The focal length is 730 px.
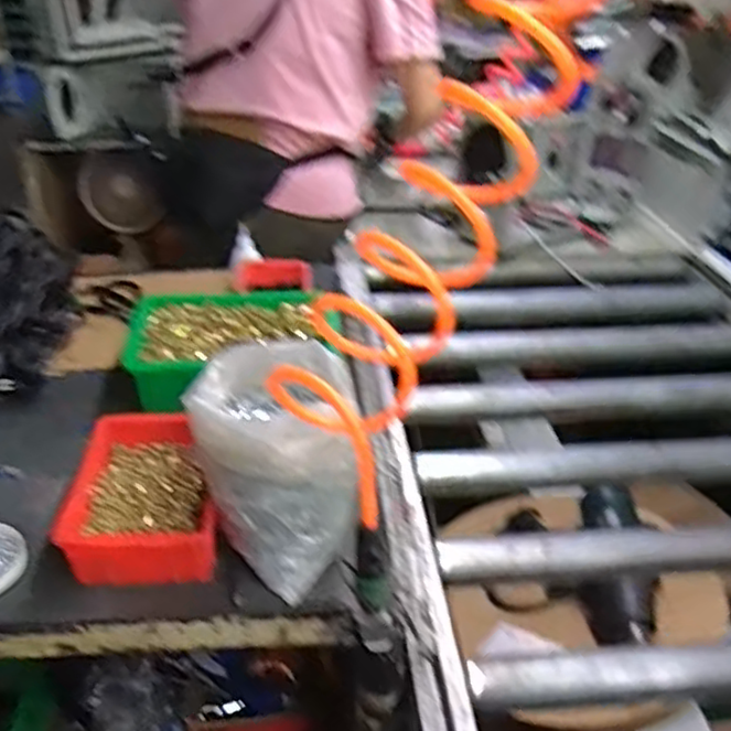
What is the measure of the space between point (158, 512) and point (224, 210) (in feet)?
2.77

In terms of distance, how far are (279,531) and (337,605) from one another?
82mm

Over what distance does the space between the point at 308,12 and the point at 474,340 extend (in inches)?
23.36

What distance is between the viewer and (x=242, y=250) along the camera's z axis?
1174mm

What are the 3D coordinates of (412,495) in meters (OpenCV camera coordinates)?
(0.051, 0.146, 0.788)

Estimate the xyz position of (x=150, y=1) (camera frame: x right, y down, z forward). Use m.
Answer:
(-0.656, -1.061, 2.457)

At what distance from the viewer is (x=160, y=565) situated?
632mm

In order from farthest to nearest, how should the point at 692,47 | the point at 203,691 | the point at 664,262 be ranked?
1. the point at 692,47
2. the point at 664,262
3. the point at 203,691

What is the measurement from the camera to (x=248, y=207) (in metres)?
1.42

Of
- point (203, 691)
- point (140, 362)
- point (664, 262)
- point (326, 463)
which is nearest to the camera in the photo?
point (326, 463)

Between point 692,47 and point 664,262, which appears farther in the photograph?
point 692,47

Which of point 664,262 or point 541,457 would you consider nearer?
point 541,457

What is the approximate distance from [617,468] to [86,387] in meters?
0.68

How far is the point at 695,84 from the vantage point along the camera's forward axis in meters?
1.74

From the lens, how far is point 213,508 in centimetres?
63.4

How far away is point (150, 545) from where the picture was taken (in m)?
0.61

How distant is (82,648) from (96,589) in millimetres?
58

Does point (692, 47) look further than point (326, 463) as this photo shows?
Yes

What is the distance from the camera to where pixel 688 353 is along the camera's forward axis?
1.15 m

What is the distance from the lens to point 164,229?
7.604 feet

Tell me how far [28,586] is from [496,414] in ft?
2.13

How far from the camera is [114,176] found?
216.3 cm

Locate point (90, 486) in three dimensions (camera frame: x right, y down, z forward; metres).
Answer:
(-0.267, 0.120, 0.693)
